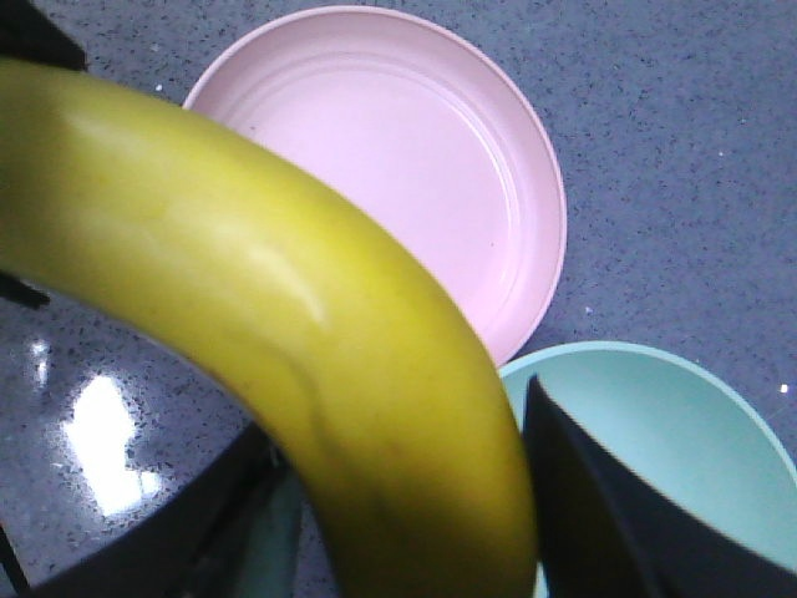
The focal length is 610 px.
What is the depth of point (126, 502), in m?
0.267
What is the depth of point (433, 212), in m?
0.326
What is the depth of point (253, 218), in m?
0.089
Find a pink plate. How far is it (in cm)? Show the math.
Pixel: (371, 99)
Edges: (266, 24), (560, 267)
Span in the image = √((560 − 266)² + (267 − 24)²) = 381 px
Real span ≈ 18.6 cm
Depth = focal length × real span ÷ span in the image = 610 × 18.6 ÷ 381 = 29.8 cm
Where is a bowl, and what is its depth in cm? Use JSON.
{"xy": [663, 414], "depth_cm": 27.4}
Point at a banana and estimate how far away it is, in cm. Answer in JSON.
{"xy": [142, 211], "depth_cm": 8.9}
